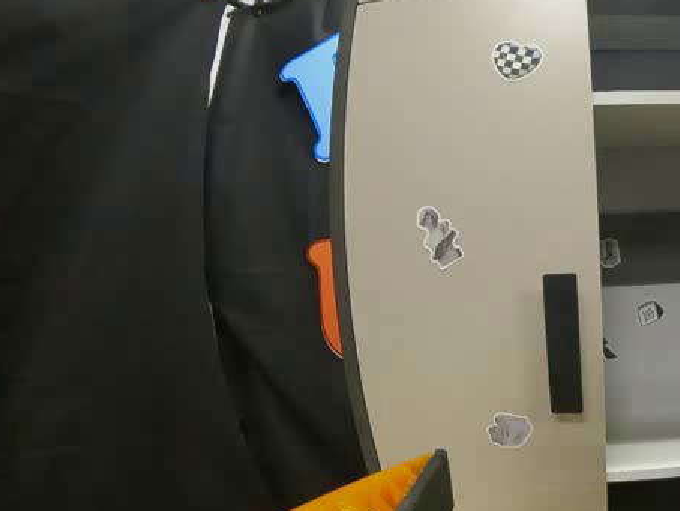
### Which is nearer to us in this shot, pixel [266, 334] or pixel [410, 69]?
Pixel [410, 69].

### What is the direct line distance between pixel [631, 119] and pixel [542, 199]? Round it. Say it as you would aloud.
Sixteen centimetres.

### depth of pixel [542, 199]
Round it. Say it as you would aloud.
Forty centimetres.

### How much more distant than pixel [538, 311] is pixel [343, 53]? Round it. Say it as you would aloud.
Seven centimetres.

